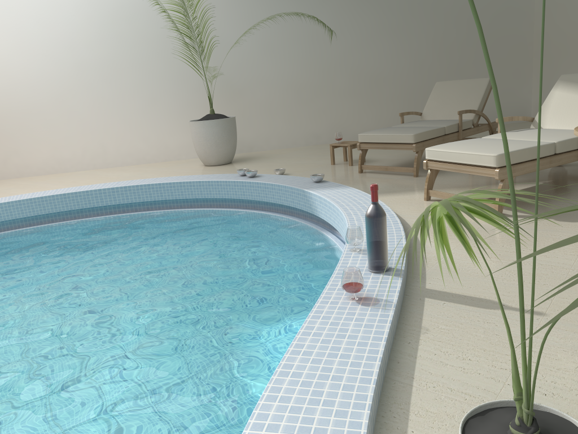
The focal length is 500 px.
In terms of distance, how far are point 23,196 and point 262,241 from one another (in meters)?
3.09

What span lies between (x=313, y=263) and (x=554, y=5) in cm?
665

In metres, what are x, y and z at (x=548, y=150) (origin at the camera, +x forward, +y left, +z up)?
(3.60, -1.87, 0.48)

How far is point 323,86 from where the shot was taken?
8.06 metres

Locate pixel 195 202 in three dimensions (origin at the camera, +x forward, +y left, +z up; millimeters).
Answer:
(5773, 1077, 173)

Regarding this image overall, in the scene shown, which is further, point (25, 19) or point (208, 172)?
point (25, 19)

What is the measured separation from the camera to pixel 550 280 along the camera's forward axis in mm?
2384

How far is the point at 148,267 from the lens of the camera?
3.91 m

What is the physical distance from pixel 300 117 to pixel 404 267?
594 cm

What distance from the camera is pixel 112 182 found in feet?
19.8

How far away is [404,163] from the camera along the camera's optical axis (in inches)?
229

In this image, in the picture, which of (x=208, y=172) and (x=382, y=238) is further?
(x=208, y=172)

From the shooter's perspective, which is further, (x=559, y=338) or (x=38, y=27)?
(x=38, y=27)

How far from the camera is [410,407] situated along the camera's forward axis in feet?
5.19

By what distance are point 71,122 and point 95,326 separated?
5.65 meters

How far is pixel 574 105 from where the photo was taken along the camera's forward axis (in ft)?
14.0

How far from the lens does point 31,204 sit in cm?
554

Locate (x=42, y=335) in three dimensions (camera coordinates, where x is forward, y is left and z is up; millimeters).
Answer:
(2925, 1443, -691)

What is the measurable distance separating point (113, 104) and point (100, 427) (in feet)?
21.5

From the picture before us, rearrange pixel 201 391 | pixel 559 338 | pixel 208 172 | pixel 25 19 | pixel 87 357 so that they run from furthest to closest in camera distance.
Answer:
pixel 25 19 > pixel 208 172 > pixel 87 357 > pixel 201 391 > pixel 559 338

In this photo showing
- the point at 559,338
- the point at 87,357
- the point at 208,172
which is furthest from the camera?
the point at 208,172

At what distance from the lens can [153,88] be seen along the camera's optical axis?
7.75 metres

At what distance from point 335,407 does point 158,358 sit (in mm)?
1327
